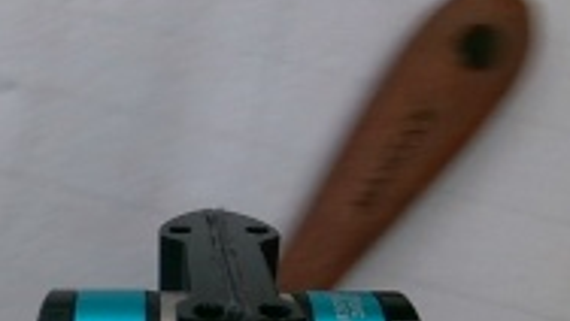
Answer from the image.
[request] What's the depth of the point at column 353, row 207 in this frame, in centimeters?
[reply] About 14 cm.
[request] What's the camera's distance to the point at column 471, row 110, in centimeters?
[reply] 15 cm, roughly.
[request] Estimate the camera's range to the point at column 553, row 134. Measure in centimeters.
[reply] Roughly 16 cm.
